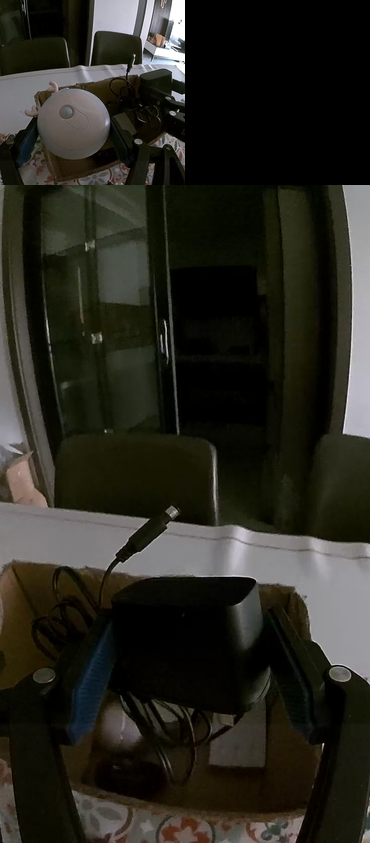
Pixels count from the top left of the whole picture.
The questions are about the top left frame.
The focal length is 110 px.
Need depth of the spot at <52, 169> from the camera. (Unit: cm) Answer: 10.4 centimetres
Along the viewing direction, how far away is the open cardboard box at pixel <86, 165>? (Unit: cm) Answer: 22.6 centimetres
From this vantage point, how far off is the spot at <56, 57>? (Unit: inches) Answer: 19.8 inches
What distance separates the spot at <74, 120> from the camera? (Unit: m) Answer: 0.093 metres
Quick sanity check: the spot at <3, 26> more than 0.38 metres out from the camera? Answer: yep
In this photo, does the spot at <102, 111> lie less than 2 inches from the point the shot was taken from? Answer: nope
